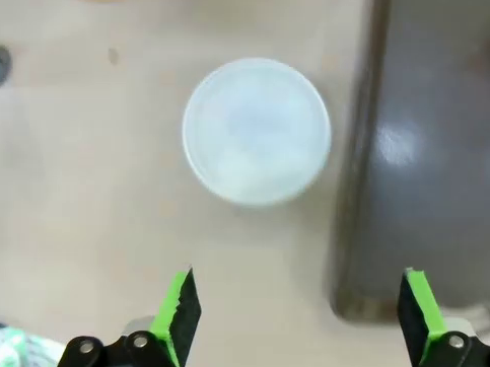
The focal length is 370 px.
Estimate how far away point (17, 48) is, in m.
0.306
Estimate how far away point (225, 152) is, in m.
0.322
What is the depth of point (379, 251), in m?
0.340
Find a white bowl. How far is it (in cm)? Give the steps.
Position in the image: (256, 122)
Edge pixels: (257, 59), (257, 205)
Apparent size = 205 - 59 = 146 px
True size ~ 12.3 cm
Distance = focal length * true size / apparent size = 370 * 12.3 / 146 = 31.2 cm
